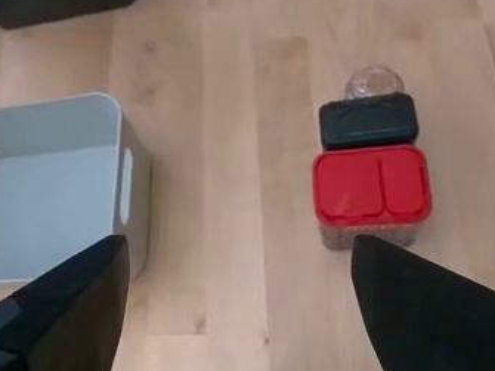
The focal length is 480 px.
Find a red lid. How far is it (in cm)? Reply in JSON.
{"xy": [373, 181], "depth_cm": 28.1}
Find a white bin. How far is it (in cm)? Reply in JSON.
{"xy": [27, 175], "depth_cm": 44.9}
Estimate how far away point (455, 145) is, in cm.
35.4
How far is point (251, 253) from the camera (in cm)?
36.8
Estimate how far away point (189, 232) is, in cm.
38.8
